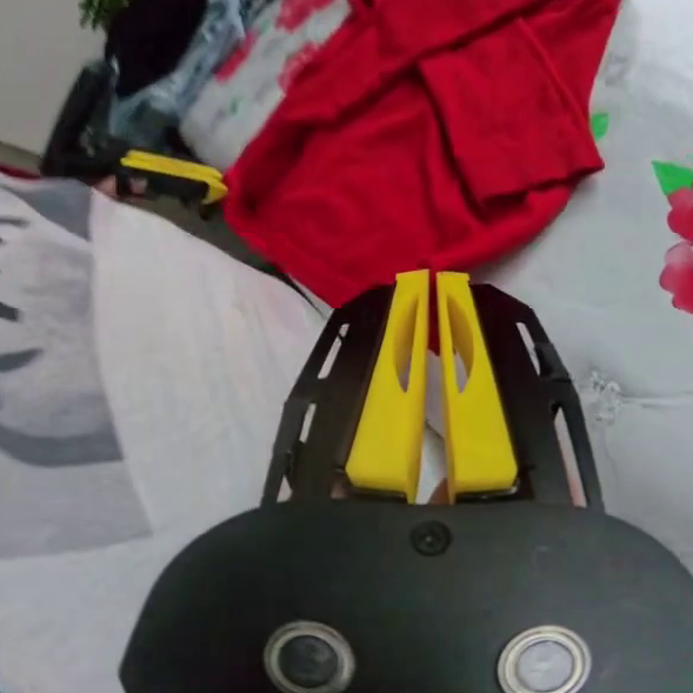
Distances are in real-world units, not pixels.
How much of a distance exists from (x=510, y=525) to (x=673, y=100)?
0.31 meters

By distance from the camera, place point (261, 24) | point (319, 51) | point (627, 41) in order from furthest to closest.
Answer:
1. point (261, 24)
2. point (319, 51)
3. point (627, 41)

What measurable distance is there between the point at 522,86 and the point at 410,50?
133 millimetres

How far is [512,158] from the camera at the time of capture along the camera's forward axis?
19.5 centimetres

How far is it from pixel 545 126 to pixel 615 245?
106mm

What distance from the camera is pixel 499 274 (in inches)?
8.65

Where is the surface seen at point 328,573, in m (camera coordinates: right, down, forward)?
(-0.004, 0.037, 0.049)

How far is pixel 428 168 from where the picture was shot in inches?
9.39

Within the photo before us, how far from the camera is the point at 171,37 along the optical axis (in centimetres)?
53.6

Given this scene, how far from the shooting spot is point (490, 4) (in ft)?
0.59

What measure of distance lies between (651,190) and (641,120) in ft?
0.20

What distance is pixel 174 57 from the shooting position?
57.5cm

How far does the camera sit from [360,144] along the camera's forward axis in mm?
288

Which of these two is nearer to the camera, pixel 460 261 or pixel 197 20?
pixel 460 261

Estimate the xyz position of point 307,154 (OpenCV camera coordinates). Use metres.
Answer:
(-0.051, -0.211, 0.330)

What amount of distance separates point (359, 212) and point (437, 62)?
16.8 cm

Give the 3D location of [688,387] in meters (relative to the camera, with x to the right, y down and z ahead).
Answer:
(0.216, 0.041, 0.139)

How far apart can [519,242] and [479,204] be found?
44 millimetres

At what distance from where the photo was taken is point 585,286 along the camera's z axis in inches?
7.17

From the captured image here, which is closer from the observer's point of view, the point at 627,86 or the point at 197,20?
the point at 627,86

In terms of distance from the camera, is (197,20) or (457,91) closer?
(457,91)

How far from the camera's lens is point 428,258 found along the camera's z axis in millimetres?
242

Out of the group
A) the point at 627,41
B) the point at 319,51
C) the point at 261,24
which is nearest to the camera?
the point at 627,41
